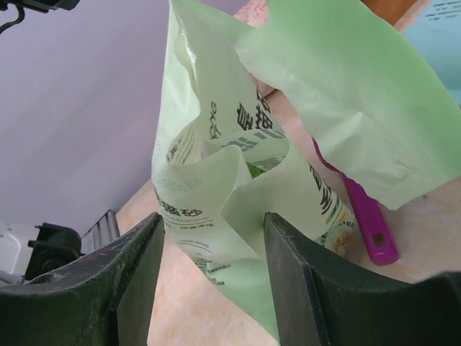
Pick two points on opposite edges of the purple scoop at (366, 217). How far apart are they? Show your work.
Physical span ~ 2.2 cm
Edge pixels: (357, 222), (381, 212)
Apparent span = sqrt((381 - 357)**2 + (222 - 212)**2) = 26 px
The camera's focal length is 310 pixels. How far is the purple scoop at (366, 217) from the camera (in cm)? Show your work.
Depth = focal length * physical span / apparent span = 310 * 2.2 / 26 = 26.2 cm
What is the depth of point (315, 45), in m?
0.137
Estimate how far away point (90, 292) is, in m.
0.065
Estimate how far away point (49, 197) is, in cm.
74.5
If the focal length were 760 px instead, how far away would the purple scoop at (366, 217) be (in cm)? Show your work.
Depth = focal length * physical span / apparent span = 760 * 2.2 / 26 = 64.3 cm
